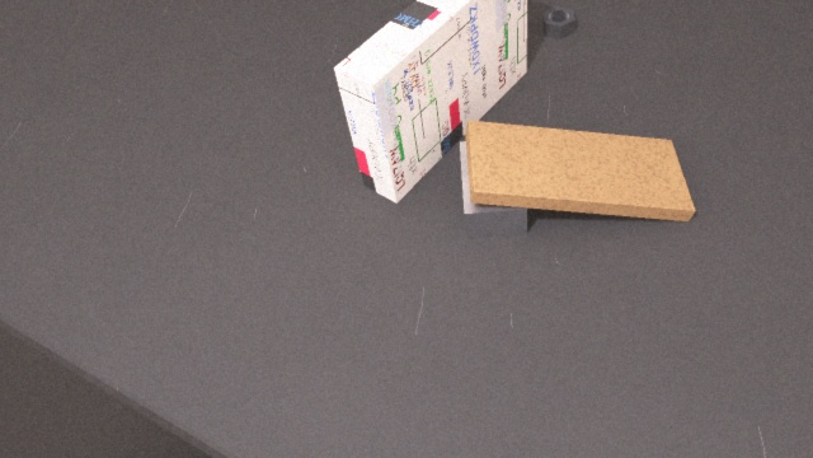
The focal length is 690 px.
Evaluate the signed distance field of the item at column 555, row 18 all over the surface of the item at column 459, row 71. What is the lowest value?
Approx. 1.5 inches
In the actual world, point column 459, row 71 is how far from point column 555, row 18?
Approx. 5.0 inches
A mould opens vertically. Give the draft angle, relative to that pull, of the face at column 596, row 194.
Approx. 76 degrees
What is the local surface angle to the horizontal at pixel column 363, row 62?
Approx. 0 degrees
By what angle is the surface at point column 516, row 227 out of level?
Approx. 90 degrees
